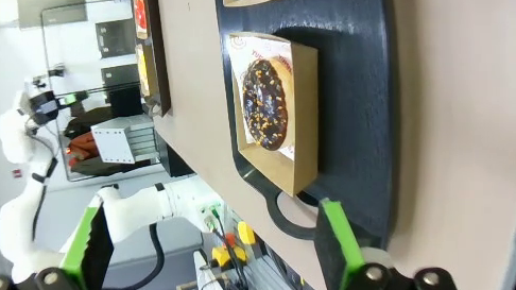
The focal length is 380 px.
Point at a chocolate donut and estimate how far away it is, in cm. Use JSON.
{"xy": [265, 104], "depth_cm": 37.4}
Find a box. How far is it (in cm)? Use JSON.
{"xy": [301, 118], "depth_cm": 33.2}
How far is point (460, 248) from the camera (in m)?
0.204
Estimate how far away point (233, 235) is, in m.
1.080
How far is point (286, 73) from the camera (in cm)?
33.3
